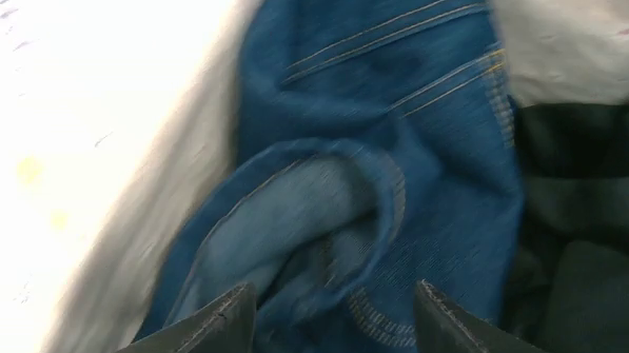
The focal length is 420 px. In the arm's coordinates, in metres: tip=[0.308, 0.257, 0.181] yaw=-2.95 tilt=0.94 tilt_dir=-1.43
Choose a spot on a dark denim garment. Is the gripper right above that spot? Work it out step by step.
Dark denim garment: at (375, 183)
Going straight down, the gripper lands at: (331, 289)
Offset right in the image ≈ 0.015 m
Offset up in the image ≈ 0.039 m
Image right, in the arm's axes = (cos(yaw), sin(yaw)) = (cos(-2.95), sin(-2.95)) = (-0.982, -0.190)
Image up, in the arm's axes = (-sin(yaw), cos(yaw)) = (0.190, -0.982)
Move = offset right * image right + offset up * image up = 0.015 * (-0.982, -0.190) + 0.039 * (0.190, -0.982) = (-0.007, -0.041) m
New position = tip + move = (0.308, 0.257) + (-0.007, -0.041) = (0.301, 0.216) m
Length of the move = sqrt((-0.007)^2 + (-0.041)^2) = 0.042 m
Lined up (within 0.02 m)? 0.042 >= 0.02, so no
